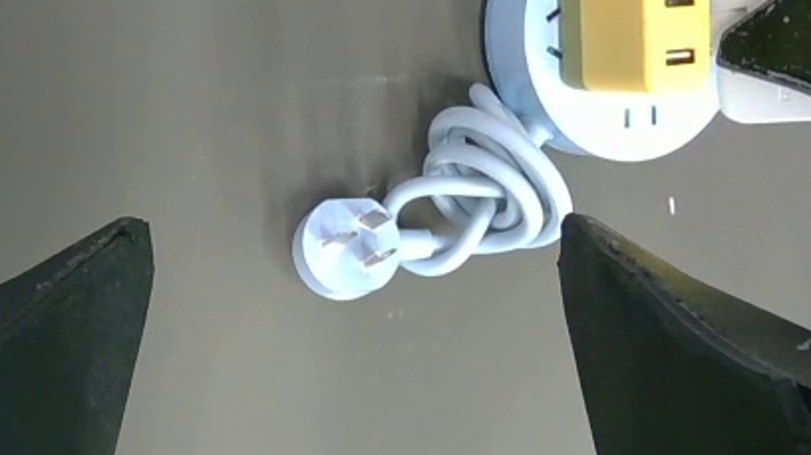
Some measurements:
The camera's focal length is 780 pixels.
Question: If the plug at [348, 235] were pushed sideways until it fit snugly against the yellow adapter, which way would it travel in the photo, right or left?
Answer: right

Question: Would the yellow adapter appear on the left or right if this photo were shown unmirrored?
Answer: right

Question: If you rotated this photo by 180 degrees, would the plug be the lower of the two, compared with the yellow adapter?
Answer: no

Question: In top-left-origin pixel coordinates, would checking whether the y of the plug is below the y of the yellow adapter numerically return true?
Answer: no

